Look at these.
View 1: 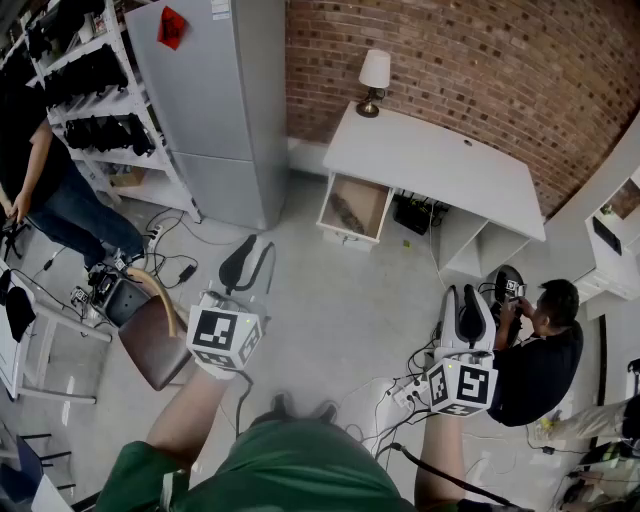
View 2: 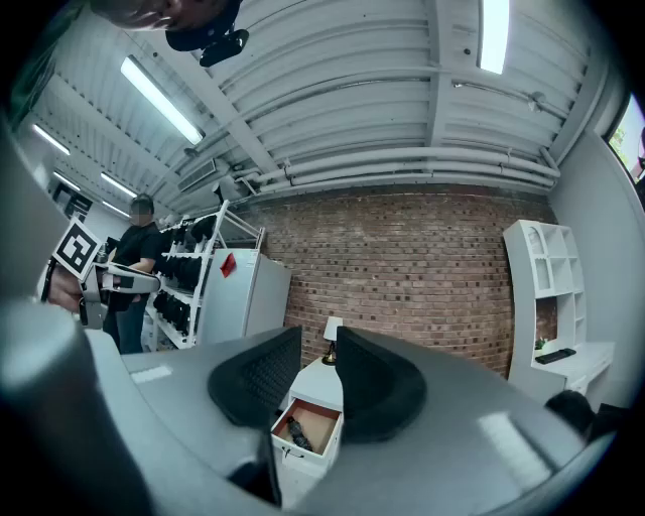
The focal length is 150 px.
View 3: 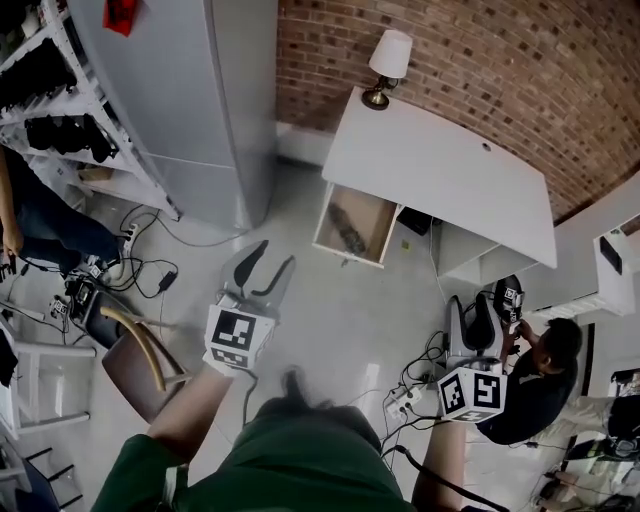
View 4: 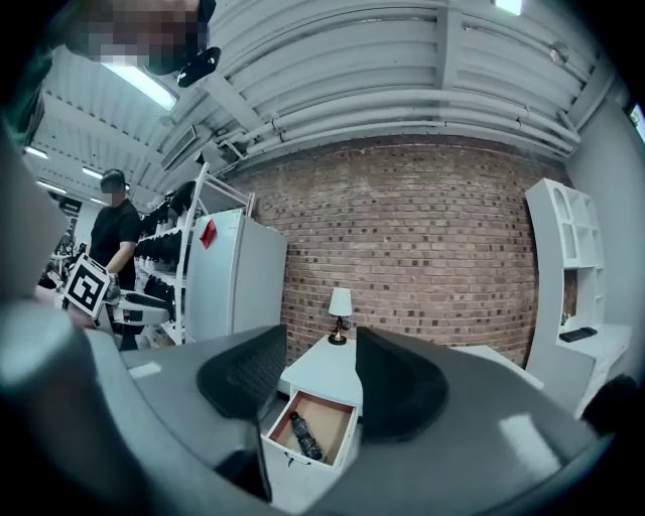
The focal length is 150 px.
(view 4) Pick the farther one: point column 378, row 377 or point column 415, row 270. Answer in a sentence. Point column 415, row 270 is further away.
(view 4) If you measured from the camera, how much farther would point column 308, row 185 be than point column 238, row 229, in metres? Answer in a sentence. I'd say 0.60 metres.
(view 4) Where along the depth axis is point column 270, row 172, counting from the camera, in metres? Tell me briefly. 1.58 metres from the camera.
